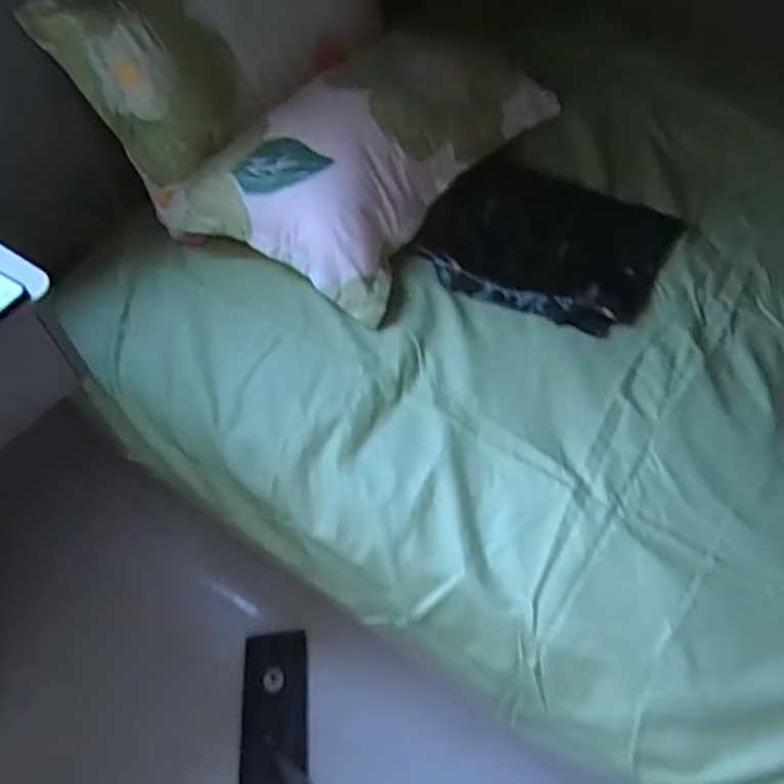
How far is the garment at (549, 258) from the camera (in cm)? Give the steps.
Edge pixels: (431, 208), (653, 287)
Actual size ≈ 39.6 cm
Apparent size = sqrt((653 - 431)^2 + (287 - 208)^2) = 236 px
Focal length ≈ 660 px
Depth = focal length * actual size / apparent size = 660 * 39.6 / 236 = 110.7 cm
